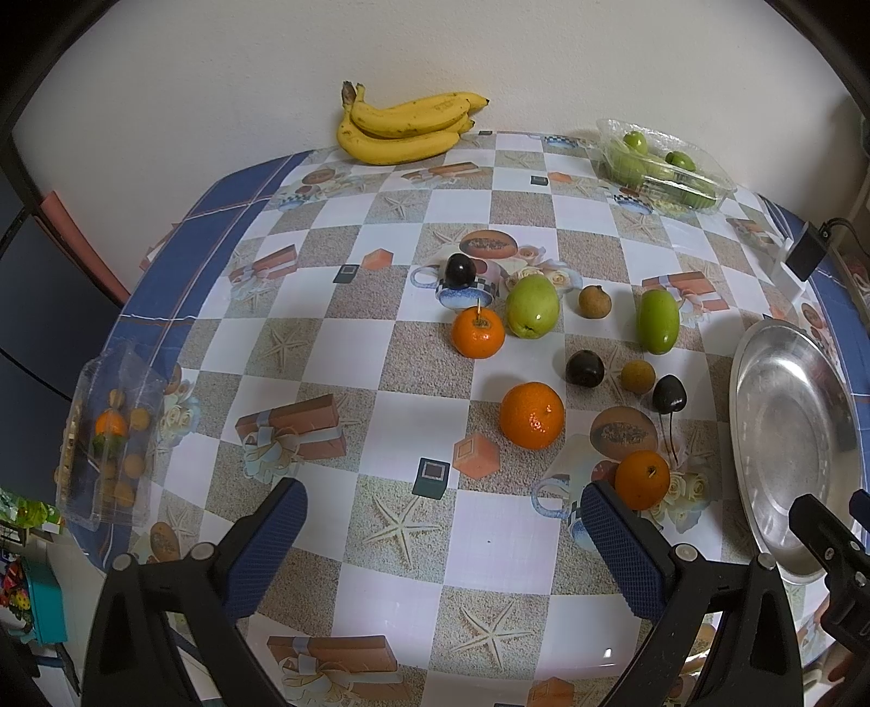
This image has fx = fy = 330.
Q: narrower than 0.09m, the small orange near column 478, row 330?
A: Yep
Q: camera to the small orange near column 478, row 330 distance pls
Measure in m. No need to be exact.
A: 0.21m
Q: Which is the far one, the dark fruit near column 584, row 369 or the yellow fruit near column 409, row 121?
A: The yellow fruit
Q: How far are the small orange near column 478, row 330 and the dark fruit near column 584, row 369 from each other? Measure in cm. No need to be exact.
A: 7cm
